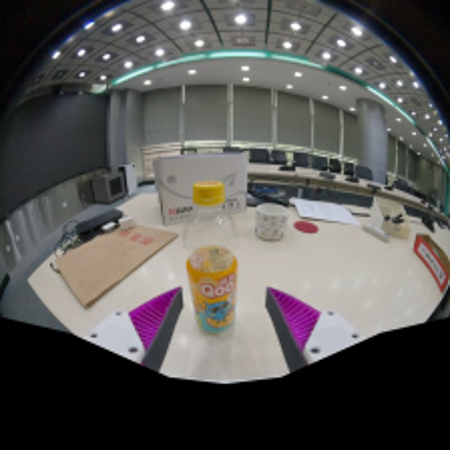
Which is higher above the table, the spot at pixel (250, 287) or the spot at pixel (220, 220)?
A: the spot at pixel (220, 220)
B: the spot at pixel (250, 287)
A
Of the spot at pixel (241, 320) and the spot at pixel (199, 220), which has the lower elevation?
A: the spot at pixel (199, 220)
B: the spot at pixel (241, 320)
B
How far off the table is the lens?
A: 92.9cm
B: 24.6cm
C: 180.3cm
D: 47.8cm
B
